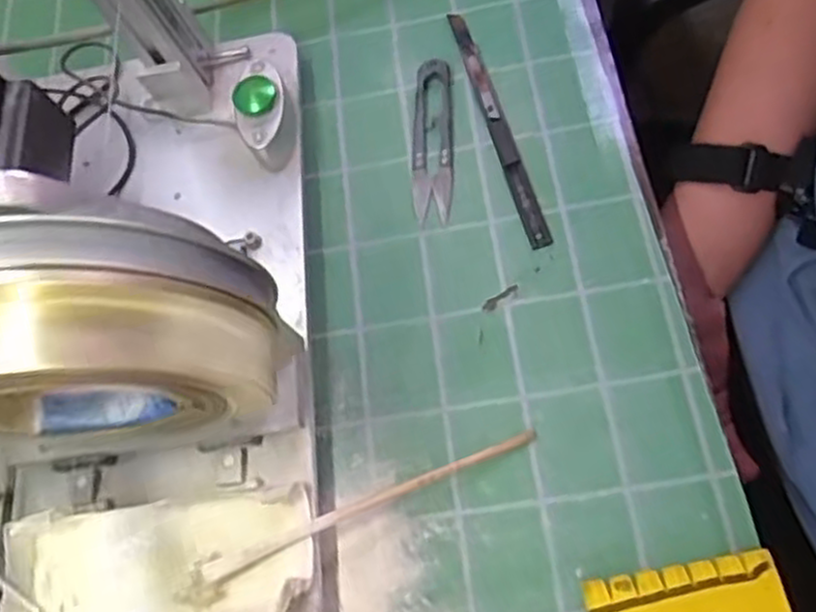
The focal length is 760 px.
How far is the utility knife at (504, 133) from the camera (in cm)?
42.4
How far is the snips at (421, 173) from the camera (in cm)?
42.7
